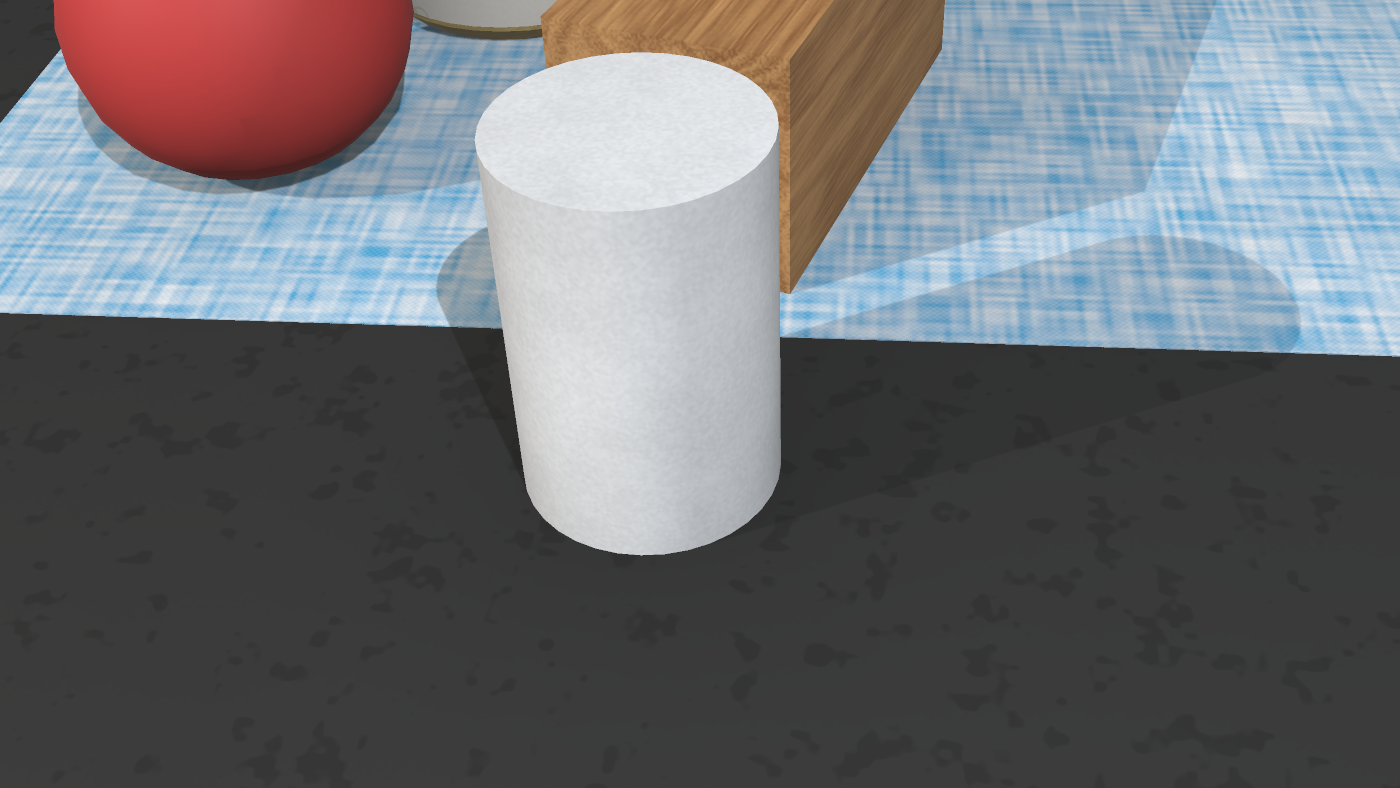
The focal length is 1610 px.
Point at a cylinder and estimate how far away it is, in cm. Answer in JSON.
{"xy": [639, 294], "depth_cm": 19.7}
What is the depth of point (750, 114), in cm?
20.5
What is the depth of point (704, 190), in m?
0.192
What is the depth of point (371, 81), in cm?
28.6
